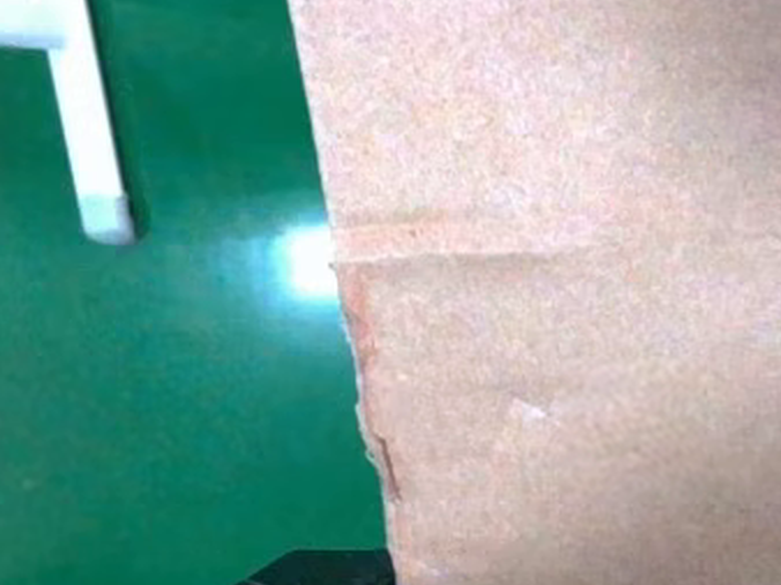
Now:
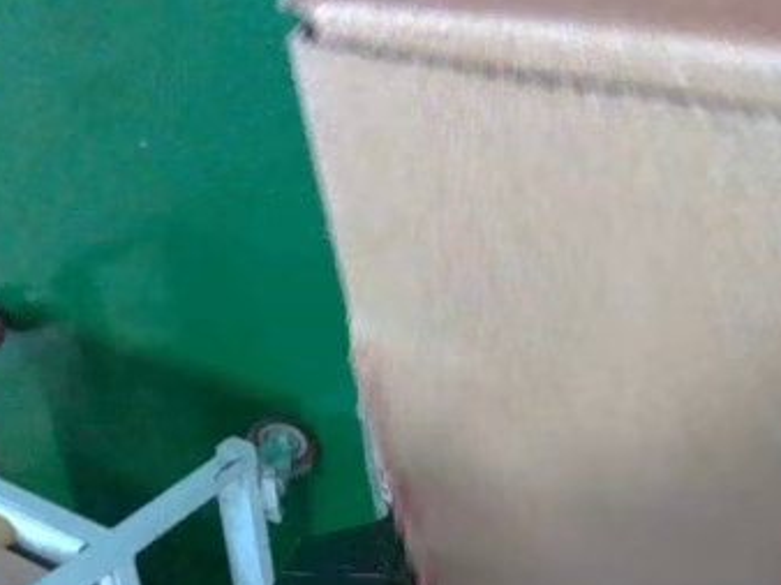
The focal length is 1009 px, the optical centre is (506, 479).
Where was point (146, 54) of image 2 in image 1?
[25, 407]
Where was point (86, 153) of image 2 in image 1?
out of view
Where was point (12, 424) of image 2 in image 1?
out of view
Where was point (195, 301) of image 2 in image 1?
out of view
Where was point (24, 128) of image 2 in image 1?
out of view
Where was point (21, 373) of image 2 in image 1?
out of view
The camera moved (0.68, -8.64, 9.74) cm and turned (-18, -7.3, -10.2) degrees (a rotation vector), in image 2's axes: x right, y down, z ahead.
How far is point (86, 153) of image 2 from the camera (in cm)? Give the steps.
In image 1: out of view, so can't triangulate
Estimated depth ≈ 99.5 cm
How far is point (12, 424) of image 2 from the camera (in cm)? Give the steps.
In image 1: out of view, so can't triangulate
Estimated depth ≈ 140.2 cm
